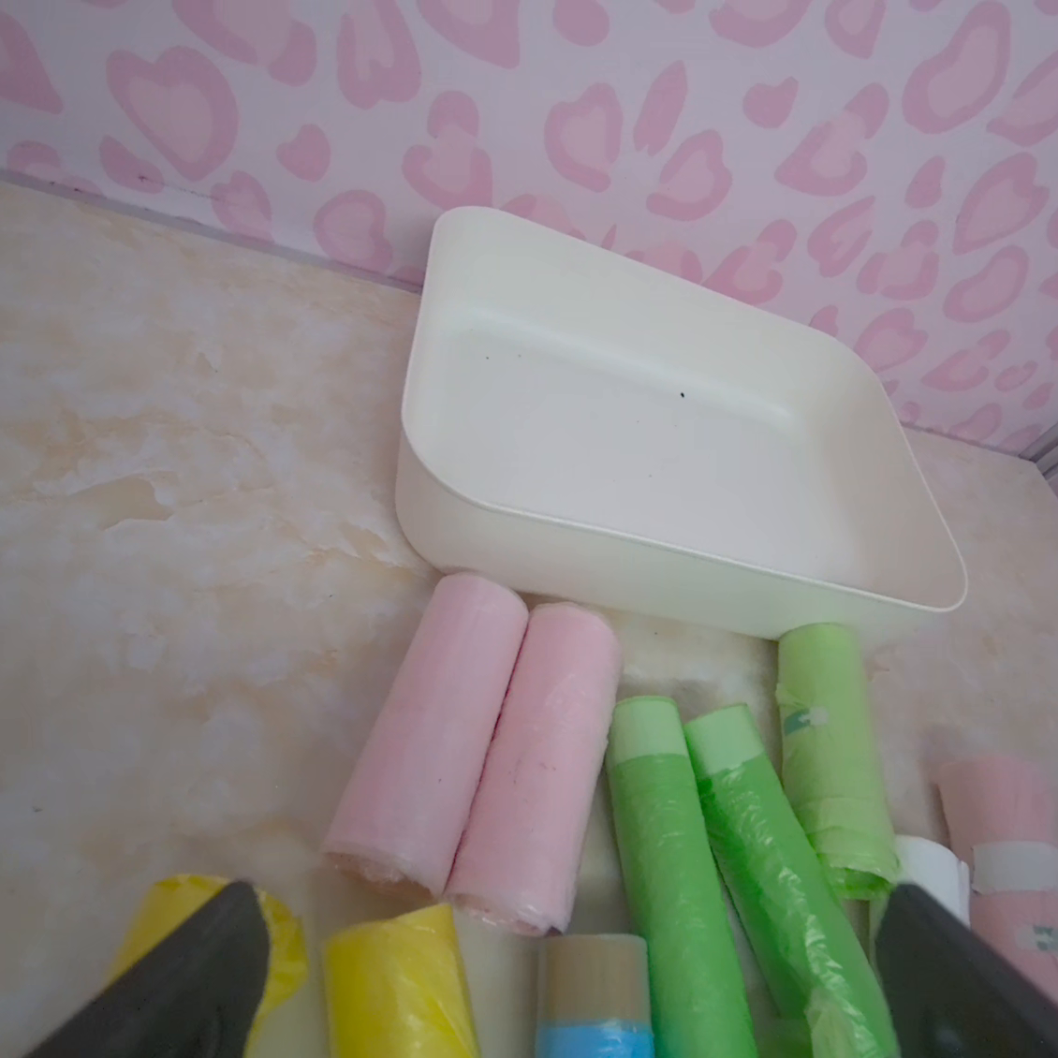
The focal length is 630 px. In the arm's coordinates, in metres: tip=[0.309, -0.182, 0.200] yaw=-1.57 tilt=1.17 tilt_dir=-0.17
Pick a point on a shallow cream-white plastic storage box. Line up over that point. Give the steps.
Shallow cream-white plastic storage box: pixel (655, 450)
Where the gripper would land: (402, 1011)
Error right in the picture ~ 0.141 m
Error up in the picture ~ 0.333 m
Picture right, in the arm's axes = (cos(yaw), sin(yaw)) = (cos(-1.57), sin(-1.57)) = (0.001, -1.000)
Picture up, in the arm's axes = (-sin(yaw), cos(yaw)) = (1.000, 0.001)
Move = error right * picture right + error up * picture up = 0.141 * (0.001, -1.000) + 0.333 * (1.000, 0.001) = (0.333, -0.141) m
Target = tip + move = (0.309, -0.182) + (0.333, -0.141) = (0.642, -0.323) m
Length of the move = sqrt(0.333**2 + (-0.141)**2) = 0.362 m
Lined up before moving (within 0.02 m)? 0.362 >= 0.02, so no
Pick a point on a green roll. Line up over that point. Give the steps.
Green roll: pixel (836, 793)
Where the gripper would land: (402, 1011)
Error right in the picture ~ 0.201 m
Error up in the picture ~ 0.089 m
Picture right, in the arm's axes = (cos(yaw), sin(yaw)) = (cos(-1.57), sin(-1.57)) = (0.001, -1.000)
Picture up, in the arm's axes = (-sin(yaw), cos(yaw)) = (1.000, 0.001)
Move = error right * picture right + error up * picture up = 0.201 * (0.001, -1.000) + 0.089 * (1.000, 0.001) = (0.089, -0.201) m
Target = tip + move = (0.309, -0.182) + (0.089, -0.201) = (0.398, -0.383) m
Length of the move = sqrt(0.089**2 + (-0.201)**2) = 0.220 m
Lined up before moving (within 0.02 m)? 0.220 >= 0.02, so no
